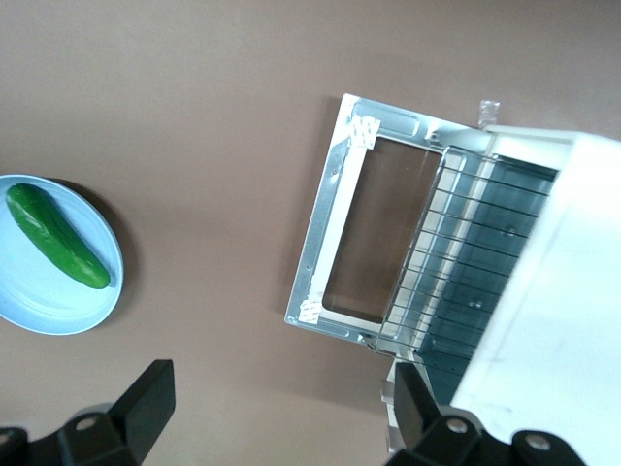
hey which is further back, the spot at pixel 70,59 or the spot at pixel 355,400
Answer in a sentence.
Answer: The farther one is the spot at pixel 355,400.
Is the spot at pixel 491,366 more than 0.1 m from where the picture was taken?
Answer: yep
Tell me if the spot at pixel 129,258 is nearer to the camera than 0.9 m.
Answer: yep
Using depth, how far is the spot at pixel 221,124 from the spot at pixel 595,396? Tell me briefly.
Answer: roughly 0.448 m
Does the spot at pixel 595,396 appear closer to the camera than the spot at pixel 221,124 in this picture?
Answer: yep
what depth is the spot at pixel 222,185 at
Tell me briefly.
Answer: Close to 0.471 m.
